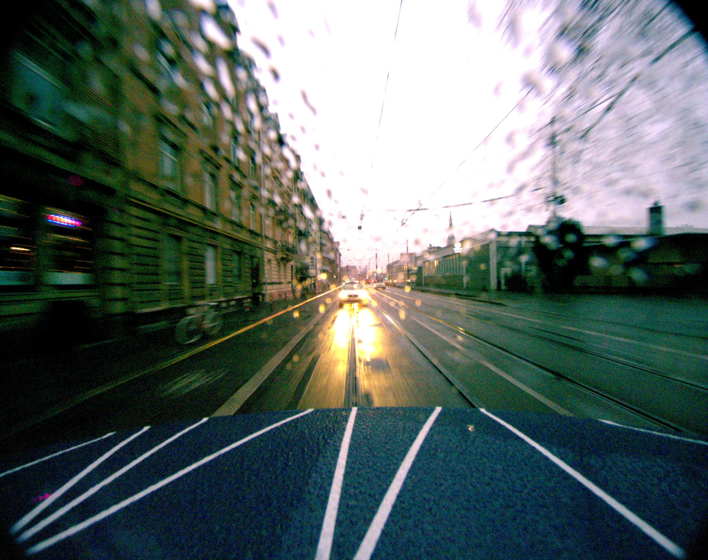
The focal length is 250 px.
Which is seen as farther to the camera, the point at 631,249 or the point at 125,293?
the point at 631,249

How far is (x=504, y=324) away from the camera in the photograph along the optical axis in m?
8.26

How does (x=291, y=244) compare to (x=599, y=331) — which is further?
(x=291, y=244)

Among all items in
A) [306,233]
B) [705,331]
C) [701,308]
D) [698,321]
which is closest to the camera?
[705,331]

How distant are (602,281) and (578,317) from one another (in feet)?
44.4

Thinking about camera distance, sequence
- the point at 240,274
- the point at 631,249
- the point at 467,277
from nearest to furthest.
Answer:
the point at 240,274 → the point at 631,249 → the point at 467,277

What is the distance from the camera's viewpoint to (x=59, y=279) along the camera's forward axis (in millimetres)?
6078

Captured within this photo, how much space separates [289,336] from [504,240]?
23.5 meters

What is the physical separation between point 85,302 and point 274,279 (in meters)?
14.7

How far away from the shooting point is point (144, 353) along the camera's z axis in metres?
6.17

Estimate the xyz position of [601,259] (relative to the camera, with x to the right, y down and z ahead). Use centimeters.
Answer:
(1812, -168, 1828)

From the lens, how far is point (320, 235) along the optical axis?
169 ft

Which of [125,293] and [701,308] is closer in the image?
[125,293]

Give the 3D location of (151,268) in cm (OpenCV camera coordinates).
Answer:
(-681, -49, 832)

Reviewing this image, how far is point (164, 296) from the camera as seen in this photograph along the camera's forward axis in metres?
8.94

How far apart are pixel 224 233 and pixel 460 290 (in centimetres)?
2260

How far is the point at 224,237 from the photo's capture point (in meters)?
12.9

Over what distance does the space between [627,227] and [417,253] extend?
3007 centimetres

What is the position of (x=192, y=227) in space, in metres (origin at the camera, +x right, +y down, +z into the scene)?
(-6.83, -2.34, 10.46)

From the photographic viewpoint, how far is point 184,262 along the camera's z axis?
999 cm

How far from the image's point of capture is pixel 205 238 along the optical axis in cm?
1143

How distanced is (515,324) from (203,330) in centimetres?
956

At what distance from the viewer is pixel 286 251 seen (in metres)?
24.9
